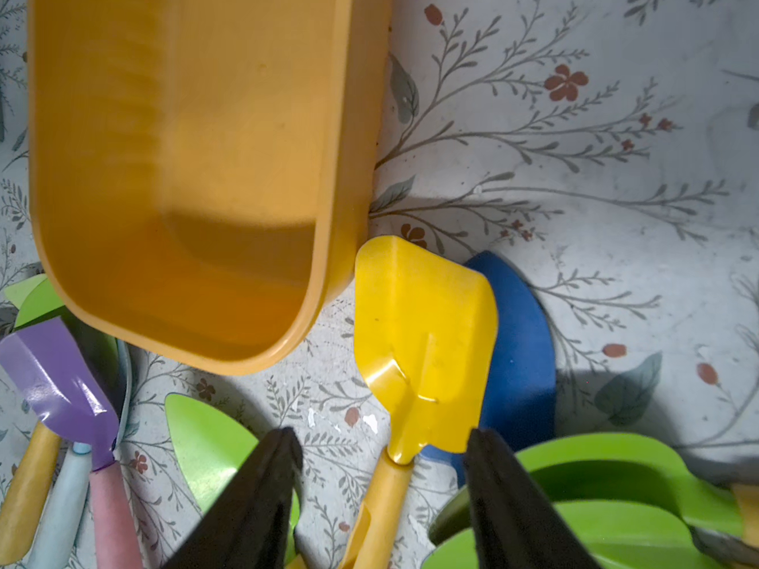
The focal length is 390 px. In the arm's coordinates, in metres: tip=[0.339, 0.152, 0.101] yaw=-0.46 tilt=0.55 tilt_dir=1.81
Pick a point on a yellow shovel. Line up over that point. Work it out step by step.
Yellow shovel: at (426, 306)
Where the gripper would land: (452, 347)
Gap right in the image ≈ -0.012 m
Gap up in the image ≈ 0.015 m
Image right, in the arm's axes = (cos(yaw), sin(yaw)) = (cos(-0.46), sin(-0.46)) = (0.896, -0.444)
Image up, in the arm's axes = (-sin(yaw), cos(yaw)) = (0.444, 0.896)
Move = gap right × image right + gap up × image up = -0.012 × (0.896, -0.444) + 0.015 × (0.444, 0.896) = (-0.004, 0.019) m
New position = tip + move = (0.339, 0.152) + (-0.004, 0.019) = (0.335, 0.171) m
Length of the move = √((-0.004)² + 0.019²) = 0.019 m
Lined up before moving (within 0.02 m)? 0.019 < 0.02, so yes
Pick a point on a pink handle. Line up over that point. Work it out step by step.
Pink handle: at (116, 538)
Where the gripper would land: (452, 347)
Gap right in the image ≈ -0.222 m
Gap up in the image ≈ -0.150 m
Image right, in the arm's axes = (cos(yaw), sin(yaw)) = (cos(-0.46), sin(-0.46)) = (0.896, -0.444)
Image up, in the arm's axes = (-sin(yaw), cos(yaw)) = (0.444, 0.896)
Move = gap right × image right + gap up × image up = -0.222 × (0.896, -0.444) + (-0.150) × (0.444, 0.896) = (-0.266, -0.036) m
New position = tip + move = (0.339, 0.152) + (-0.266, -0.036) = (0.073, 0.116) m
Length of the move = √((-0.266)² + (-0.036)²) = 0.268 m
Lined up before moving (within 0.02 m)? 0.268 ≥ 0.02, so no
